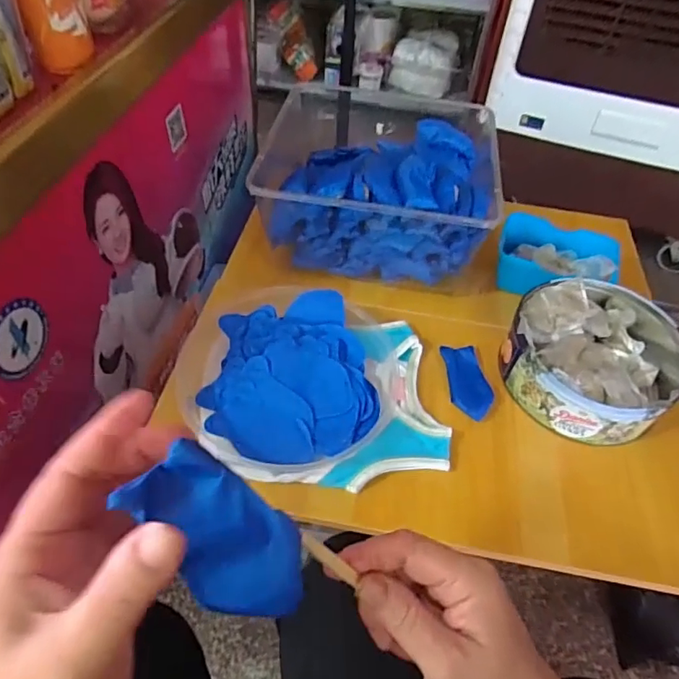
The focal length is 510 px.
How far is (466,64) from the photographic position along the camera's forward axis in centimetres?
175.6

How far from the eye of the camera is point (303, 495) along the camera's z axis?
494 millimetres

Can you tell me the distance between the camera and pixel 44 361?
1.965 feet

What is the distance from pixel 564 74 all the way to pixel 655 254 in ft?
1.81

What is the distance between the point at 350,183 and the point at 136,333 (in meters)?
0.42

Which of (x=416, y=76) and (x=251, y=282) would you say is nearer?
(x=251, y=282)

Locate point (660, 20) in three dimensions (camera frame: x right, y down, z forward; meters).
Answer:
(0.622, -0.618, 0.988)

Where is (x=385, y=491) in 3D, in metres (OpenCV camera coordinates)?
(0.046, 0.153, 0.514)

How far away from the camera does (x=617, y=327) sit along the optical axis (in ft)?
2.02

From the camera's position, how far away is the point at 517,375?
0.57 m

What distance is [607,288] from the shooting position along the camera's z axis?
0.64 metres

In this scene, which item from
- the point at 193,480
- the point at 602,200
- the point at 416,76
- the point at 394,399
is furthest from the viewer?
the point at 416,76

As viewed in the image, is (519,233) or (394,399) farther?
(519,233)

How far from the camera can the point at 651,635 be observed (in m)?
0.83

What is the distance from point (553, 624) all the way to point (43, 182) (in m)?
1.00

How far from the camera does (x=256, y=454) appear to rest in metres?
0.52

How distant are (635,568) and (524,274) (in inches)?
13.93

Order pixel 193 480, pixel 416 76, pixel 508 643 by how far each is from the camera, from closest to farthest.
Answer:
pixel 193 480 < pixel 508 643 < pixel 416 76

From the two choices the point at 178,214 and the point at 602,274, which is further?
the point at 178,214

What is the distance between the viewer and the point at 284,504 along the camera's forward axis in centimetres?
48.8

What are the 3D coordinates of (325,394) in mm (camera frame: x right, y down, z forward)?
(-15, 60, 551)

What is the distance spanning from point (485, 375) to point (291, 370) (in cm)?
23.2

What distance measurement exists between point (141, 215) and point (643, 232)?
1.23 m
